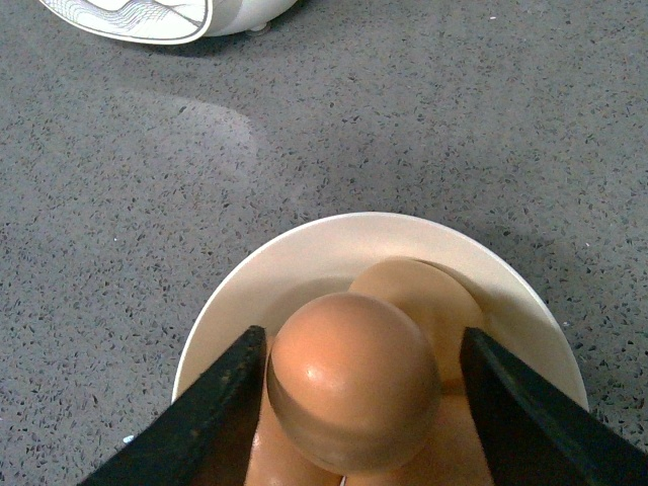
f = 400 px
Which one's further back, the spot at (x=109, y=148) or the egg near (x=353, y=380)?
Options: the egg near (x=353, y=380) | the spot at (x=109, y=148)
the spot at (x=109, y=148)
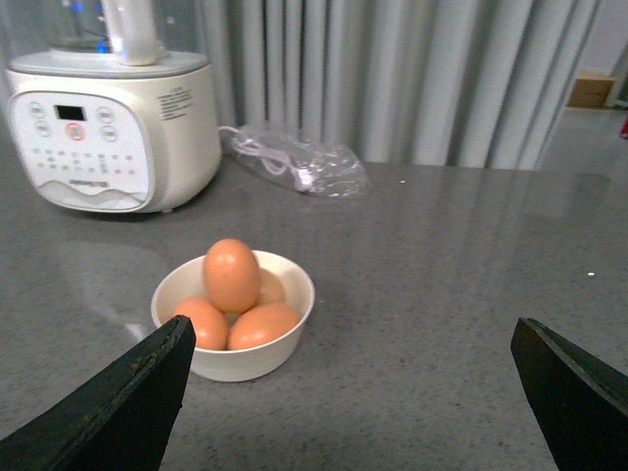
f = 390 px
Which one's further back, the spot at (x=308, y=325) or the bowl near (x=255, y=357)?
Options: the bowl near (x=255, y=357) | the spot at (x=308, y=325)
the spot at (x=308, y=325)
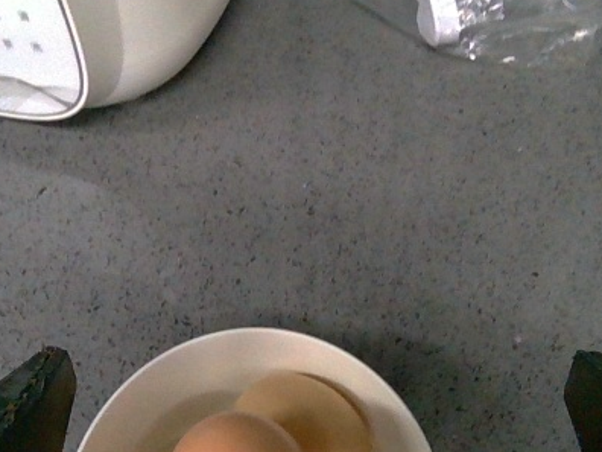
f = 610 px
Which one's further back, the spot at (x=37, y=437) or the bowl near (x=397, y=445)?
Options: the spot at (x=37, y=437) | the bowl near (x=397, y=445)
the bowl near (x=397, y=445)
